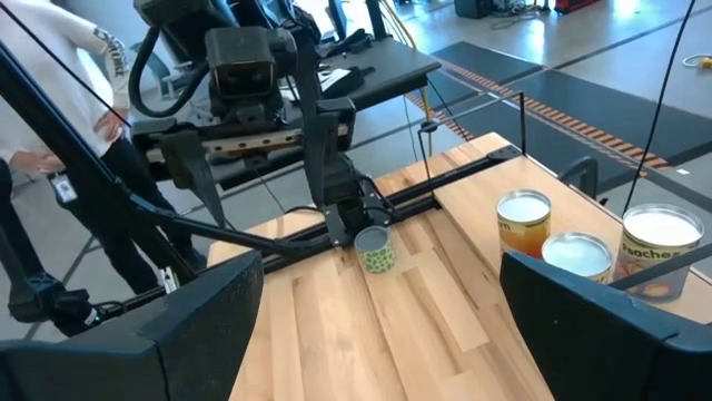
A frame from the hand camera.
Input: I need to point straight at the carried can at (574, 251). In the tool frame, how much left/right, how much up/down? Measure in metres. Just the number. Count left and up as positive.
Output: -0.240, -0.137
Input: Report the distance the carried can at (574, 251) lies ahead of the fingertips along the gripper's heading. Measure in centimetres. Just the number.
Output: 26.4
